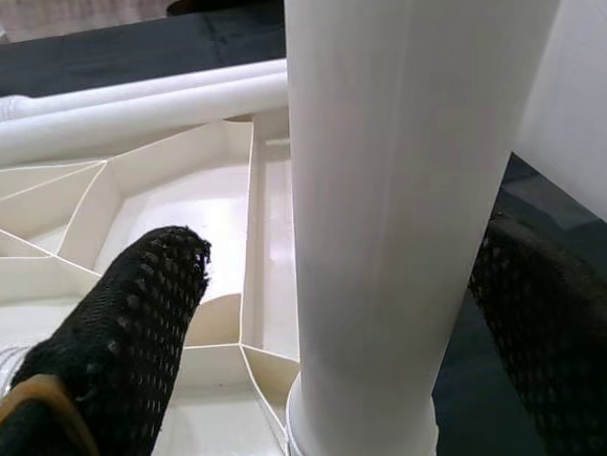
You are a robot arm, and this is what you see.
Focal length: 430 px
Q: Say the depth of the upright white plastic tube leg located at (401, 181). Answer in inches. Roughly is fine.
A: 2
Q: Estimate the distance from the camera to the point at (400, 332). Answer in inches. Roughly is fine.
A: 3
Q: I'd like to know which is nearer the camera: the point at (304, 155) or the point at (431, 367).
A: point at (304, 155)
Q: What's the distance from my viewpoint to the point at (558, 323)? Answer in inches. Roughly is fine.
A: 3
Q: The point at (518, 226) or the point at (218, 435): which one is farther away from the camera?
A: point at (218, 435)
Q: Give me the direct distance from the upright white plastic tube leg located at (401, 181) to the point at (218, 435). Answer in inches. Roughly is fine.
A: 5
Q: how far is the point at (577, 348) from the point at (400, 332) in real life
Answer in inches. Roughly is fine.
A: 1
